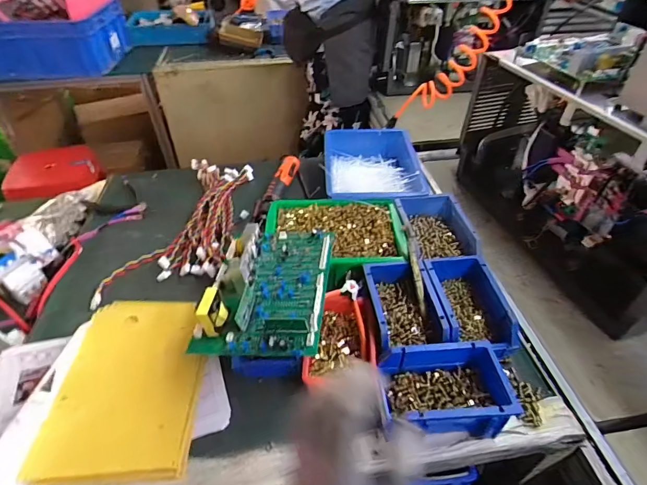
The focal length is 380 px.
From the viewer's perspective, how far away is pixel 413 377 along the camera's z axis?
0.53 meters

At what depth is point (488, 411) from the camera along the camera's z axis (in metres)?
0.46

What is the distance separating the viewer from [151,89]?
1.59 metres

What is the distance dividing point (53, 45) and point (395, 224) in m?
1.47

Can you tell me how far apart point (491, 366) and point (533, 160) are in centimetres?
46.4

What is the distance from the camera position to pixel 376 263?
64.6 cm

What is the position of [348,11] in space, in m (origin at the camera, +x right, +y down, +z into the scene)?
(0.081, -0.739, 1.225)

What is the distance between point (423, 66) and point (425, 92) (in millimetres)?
467

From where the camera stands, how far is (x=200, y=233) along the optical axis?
755 mm

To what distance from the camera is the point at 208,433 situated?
49.4cm

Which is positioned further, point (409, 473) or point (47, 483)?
point (47, 483)

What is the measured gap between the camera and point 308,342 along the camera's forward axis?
19.23 inches

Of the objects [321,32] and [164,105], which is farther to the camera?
[164,105]

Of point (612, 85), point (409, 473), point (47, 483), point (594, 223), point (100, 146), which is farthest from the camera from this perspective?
point (100, 146)

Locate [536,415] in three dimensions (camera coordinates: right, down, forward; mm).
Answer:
(283, 231, 511)

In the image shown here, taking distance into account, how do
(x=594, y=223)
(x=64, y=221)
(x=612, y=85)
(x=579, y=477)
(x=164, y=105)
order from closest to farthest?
(x=579, y=477) → (x=612, y=85) → (x=594, y=223) → (x=64, y=221) → (x=164, y=105)

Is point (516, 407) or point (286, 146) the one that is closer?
point (516, 407)

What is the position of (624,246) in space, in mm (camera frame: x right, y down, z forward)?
(504, 7, 642)

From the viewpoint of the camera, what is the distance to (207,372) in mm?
557

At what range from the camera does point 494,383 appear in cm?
48.6

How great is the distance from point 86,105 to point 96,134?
0.61 meters

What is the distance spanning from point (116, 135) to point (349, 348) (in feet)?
6.08

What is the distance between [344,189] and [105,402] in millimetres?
594
